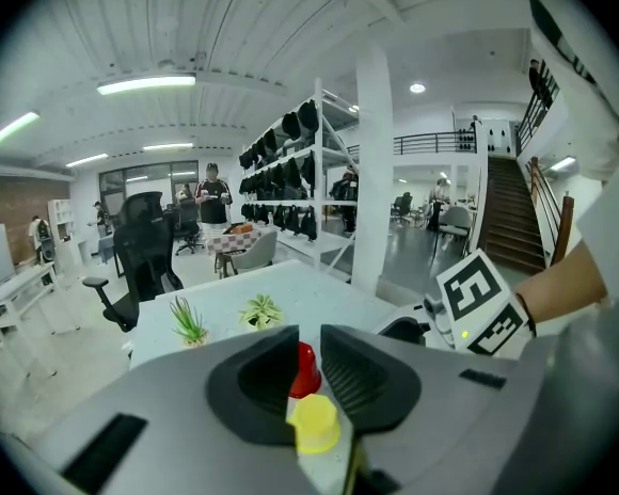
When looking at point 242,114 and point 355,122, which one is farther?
point 242,114

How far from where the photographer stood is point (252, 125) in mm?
3178

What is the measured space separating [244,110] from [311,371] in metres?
3.923

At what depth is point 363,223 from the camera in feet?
4.616

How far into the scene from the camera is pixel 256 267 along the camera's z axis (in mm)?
1357

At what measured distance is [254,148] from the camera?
1848 millimetres

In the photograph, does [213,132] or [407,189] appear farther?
[407,189]

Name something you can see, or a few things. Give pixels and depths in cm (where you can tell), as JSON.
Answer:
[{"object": "red cup", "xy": [305, 370], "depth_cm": 19.3}, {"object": "yellow cup", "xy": [317, 426]}]

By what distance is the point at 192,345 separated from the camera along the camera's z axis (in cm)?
23.1

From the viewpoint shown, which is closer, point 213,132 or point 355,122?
point 355,122

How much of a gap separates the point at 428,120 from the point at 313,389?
8189 millimetres

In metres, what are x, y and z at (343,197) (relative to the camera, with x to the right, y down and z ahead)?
(0.326, -0.482, 1.505)

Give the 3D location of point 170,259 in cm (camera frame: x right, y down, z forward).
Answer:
(-98.1, 8.5, 92.1)

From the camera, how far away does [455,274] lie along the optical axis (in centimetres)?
13.8

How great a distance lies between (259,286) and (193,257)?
3165 mm

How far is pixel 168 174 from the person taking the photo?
3606mm

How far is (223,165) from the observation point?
4458mm

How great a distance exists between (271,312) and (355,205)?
4.538 feet
